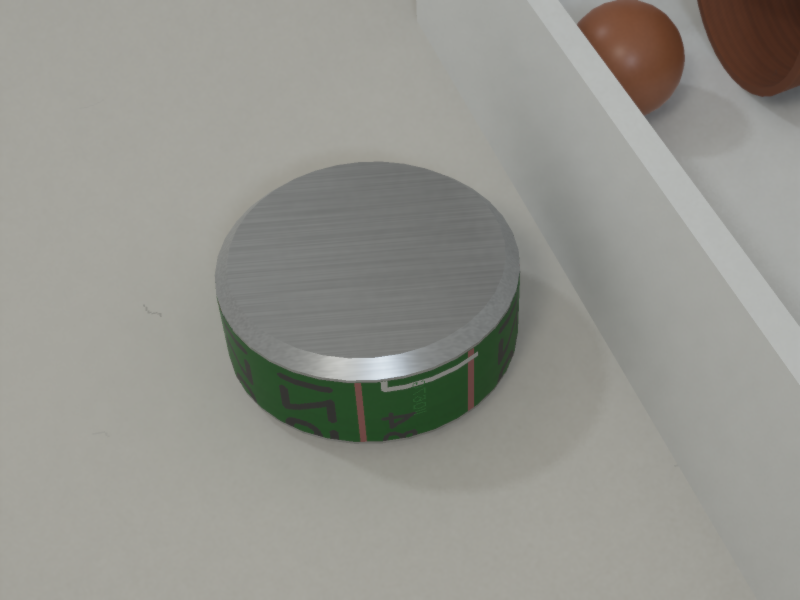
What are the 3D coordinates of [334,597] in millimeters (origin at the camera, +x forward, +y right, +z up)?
(316, -16, -74)

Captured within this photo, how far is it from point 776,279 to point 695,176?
0.05 meters

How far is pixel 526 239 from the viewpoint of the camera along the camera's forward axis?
15.79 inches

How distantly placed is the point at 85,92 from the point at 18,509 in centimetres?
18.2

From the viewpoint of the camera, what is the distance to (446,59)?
0.46 meters

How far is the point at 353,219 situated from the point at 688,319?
10.2cm

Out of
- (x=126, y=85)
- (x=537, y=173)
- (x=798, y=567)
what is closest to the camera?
(x=798, y=567)

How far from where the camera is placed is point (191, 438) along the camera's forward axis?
35.2 centimetres

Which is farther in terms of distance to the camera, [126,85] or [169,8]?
[169,8]

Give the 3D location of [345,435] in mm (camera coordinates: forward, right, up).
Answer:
(342, -15, -37)

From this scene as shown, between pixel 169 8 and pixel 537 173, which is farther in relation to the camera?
pixel 169 8

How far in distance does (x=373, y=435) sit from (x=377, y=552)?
0.03 meters

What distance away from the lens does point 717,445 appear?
1.018 ft

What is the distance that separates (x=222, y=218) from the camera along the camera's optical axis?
0.41m

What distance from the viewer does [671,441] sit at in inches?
13.37

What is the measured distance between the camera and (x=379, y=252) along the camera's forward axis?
0.35m

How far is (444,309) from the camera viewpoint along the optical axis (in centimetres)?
33.4
